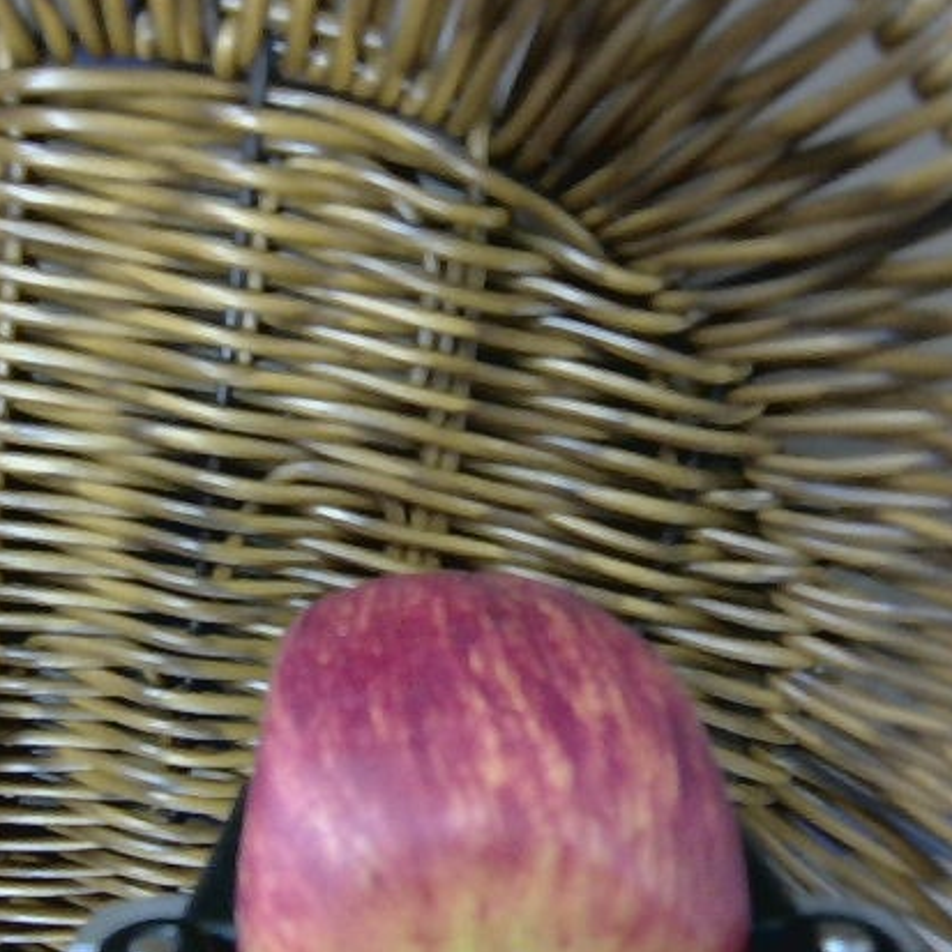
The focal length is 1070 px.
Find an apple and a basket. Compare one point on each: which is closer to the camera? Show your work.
Apple: pixel (489, 854), depth ≈ 10.5 cm
Basket: pixel (104, 300), depth ≈ 14.7 cm
Compare the depths: 10.5 < 14.7
Closer: apple
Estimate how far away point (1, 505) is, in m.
0.156
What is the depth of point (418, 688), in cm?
11.5
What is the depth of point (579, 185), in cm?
13.4
